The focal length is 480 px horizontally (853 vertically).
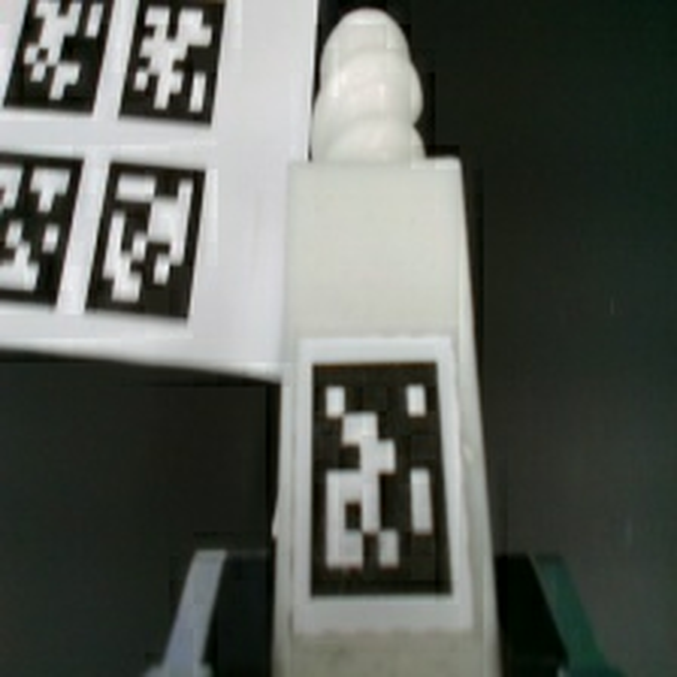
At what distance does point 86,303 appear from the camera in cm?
21.5

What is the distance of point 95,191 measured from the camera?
0.228 metres

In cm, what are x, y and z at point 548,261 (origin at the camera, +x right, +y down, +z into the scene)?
(9.4, -1.8, 21.9)

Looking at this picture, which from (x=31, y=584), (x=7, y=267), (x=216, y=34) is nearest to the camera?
(x=31, y=584)

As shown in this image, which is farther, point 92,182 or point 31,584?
point 92,182

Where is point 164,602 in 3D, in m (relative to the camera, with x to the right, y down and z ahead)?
(-0.070, 0.059, 0.187)

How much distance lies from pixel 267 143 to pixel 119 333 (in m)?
0.084

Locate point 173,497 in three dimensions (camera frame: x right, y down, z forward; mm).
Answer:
(-69, 38, 196)

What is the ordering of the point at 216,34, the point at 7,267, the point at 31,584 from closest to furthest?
the point at 31,584, the point at 7,267, the point at 216,34

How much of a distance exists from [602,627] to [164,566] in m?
0.171

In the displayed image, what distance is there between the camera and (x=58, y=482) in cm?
19.7

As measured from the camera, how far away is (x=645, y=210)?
0.226 metres

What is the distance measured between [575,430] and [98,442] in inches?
7.90

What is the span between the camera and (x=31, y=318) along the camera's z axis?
0.700 feet

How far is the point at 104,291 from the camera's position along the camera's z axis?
0.216 m

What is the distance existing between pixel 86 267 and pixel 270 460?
101 mm

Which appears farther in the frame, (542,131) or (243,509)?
(542,131)

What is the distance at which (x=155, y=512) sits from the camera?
19.4 cm

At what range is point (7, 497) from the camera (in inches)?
7.70

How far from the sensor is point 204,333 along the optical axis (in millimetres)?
211

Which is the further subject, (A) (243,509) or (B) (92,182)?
(B) (92,182)

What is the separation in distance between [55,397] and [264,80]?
126mm

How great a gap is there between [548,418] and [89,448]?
19.3cm
